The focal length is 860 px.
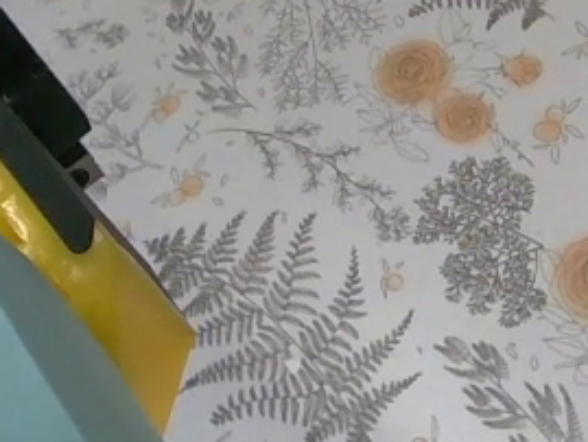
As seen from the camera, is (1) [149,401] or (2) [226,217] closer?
(1) [149,401]

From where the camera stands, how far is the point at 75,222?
5.51 inches

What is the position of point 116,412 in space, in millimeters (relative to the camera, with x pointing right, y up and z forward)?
(-21, -22, 108)

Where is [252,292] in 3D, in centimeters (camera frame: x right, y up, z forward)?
(-1.9, -3.3, 41.5)

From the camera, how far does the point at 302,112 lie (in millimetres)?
453

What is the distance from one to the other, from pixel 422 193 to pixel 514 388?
102 mm

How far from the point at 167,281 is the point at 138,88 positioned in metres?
0.13

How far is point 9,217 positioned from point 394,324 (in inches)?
10.33

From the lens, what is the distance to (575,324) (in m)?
0.35

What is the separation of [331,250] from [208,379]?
3.16 inches

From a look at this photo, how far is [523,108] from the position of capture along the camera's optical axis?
408 millimetres

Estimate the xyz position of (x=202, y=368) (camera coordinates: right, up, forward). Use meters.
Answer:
(-0.041, -0.066, 0.407)

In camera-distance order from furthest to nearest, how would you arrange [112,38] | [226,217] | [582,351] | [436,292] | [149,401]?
[112,38] > [226,217] > [436,292] > [582,351] > [149,401]

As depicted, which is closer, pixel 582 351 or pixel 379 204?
pixel 582 351

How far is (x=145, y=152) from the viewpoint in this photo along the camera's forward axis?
0.48 meters

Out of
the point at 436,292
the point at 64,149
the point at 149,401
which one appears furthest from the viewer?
the point at 436,292

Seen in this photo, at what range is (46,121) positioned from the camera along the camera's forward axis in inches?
7.01

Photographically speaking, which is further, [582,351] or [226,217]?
[226,217]

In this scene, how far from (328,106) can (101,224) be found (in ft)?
1.04

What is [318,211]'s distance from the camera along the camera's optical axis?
42.2 cm

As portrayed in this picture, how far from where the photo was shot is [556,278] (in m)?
0.37

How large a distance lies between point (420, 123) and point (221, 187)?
10.8 centimetres

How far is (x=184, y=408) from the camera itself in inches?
15.80
